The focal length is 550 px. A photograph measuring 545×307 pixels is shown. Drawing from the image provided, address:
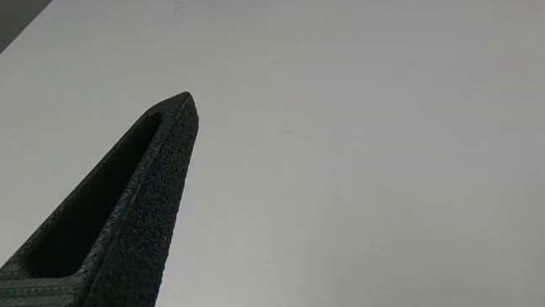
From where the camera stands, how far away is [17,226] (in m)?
0.304

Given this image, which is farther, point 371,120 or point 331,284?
point 371,120

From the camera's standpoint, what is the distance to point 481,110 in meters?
0.309

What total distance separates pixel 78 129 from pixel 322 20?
0.181 metres

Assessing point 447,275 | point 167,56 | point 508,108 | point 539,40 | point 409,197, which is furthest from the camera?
point 167,56

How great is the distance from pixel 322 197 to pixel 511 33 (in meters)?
0.196

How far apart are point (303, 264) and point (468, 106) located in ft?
0.464

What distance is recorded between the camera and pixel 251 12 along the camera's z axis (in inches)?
16.89

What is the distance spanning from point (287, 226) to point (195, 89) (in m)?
0.134

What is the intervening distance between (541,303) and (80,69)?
0.327 metres

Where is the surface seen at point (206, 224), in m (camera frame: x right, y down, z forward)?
(-0.031, 0.034, 0.281)

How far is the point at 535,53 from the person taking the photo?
34.2 centimetres

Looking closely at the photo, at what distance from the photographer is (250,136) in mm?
324

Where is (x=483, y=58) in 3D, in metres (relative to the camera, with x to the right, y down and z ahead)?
(0.140, -0.063, 0.345)

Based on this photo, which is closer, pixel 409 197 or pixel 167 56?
pixel 409 197

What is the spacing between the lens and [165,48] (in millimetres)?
405

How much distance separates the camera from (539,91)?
0.314 m

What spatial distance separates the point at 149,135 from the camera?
107 mm

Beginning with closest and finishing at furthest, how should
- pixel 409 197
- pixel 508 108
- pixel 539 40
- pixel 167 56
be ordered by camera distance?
pixel 409 197, pixel 508 108, pixel 539 40, pixel 167 56

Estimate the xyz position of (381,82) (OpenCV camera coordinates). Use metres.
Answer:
(0.070, -0.045, 0.342)

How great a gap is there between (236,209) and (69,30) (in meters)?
0.240

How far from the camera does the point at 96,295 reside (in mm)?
79

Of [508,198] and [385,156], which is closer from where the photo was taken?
[508,198]
